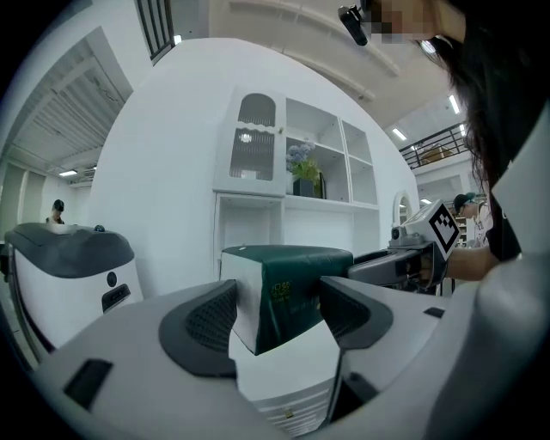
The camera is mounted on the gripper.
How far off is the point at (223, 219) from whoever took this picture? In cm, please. 65.2cm
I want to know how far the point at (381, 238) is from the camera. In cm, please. 75.3cm
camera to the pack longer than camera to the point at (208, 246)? no
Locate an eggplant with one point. I can't tell, because I don't see any eggplant.
